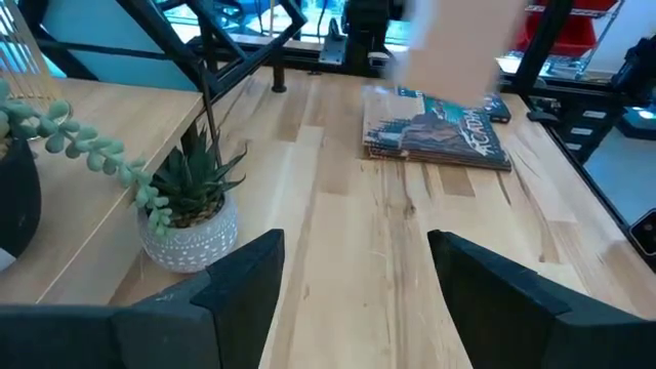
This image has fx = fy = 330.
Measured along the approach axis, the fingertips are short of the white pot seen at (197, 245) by 18.1 cm.
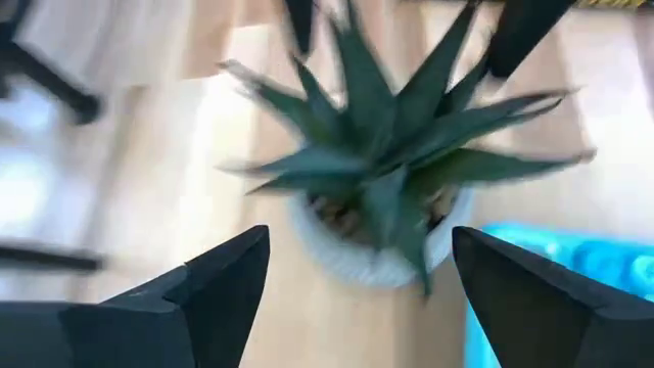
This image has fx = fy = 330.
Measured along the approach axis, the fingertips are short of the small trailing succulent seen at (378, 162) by 3.9 cm.
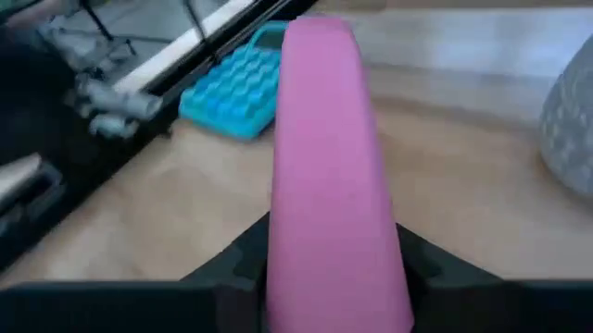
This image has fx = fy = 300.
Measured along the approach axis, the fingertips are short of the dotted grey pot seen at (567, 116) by 4.4 cm.
